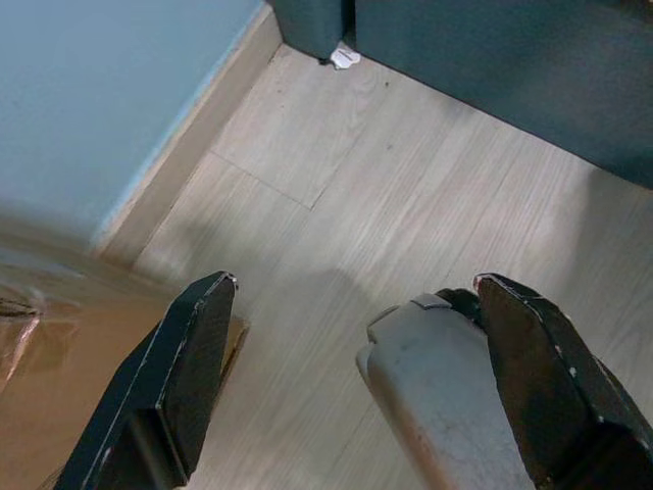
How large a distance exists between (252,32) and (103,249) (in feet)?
1.118

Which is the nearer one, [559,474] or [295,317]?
[559,474]

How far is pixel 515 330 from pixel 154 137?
500 mm

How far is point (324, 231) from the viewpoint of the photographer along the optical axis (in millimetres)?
555

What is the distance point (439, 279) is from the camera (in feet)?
1.689

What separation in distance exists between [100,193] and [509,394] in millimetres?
488

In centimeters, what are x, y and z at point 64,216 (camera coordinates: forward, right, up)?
(44.1, -28.1, 2.5)

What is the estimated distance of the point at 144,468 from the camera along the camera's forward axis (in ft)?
0.220

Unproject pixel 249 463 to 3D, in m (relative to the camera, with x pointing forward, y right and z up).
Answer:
(0.493, -0.095, -0.266)

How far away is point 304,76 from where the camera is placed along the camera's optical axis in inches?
24.29

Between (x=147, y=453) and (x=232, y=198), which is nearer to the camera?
(x=147, y=453)

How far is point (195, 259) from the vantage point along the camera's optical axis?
0.566 meters

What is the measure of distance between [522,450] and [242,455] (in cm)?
48.6

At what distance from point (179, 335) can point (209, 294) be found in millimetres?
14

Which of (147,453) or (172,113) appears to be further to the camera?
(172,113)

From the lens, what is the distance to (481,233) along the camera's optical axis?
53.1 centimetres

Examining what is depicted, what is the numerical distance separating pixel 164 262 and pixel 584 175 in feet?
1.862

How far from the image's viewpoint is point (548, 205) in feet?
1.746

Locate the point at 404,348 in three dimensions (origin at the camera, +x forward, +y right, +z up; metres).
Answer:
(0.185, 0.034, -0.048)

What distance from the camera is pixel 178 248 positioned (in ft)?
1.877

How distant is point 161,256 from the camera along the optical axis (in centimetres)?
56.8
